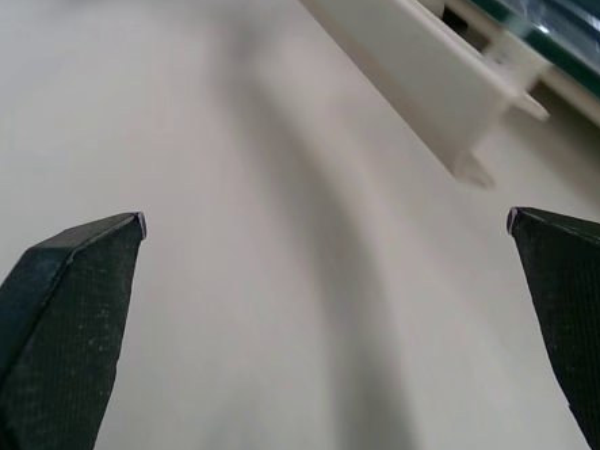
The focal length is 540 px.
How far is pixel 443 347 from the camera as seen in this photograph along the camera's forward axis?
0.14 m

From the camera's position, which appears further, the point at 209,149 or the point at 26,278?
the point at 209,149

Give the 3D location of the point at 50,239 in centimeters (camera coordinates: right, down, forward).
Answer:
(-3.8, 0.2, 8.1)

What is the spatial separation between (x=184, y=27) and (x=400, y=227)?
14.7 cm

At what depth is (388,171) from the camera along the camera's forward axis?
194 millimetres

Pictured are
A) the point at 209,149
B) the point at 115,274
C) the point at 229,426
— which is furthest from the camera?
the point at 209,149

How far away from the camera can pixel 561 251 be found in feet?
0.28

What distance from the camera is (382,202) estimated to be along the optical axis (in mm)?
182

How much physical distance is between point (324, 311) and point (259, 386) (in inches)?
1.15

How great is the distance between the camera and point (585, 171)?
213 mm

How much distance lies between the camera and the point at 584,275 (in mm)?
78

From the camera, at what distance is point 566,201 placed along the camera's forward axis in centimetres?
19.6

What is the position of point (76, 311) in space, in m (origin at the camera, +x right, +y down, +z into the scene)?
(-0.030, 0.012, 0.074)

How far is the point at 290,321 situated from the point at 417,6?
0.311 ft

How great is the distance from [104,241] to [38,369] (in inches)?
1.00

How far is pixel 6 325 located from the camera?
6.3cm

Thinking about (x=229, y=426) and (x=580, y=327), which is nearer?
(x=580, y=327)

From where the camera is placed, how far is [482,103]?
0.417ft

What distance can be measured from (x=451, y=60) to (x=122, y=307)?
0.10 m

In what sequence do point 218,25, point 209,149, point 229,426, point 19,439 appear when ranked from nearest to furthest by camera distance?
1. point 19,439
2. point 229,426
3. point 209,149
4. point 218,25

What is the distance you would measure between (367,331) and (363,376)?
1.4 cm

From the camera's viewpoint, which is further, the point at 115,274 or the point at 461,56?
the point at 461,56

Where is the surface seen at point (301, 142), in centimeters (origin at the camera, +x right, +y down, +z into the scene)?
(0.1, -3.1, 19.8)
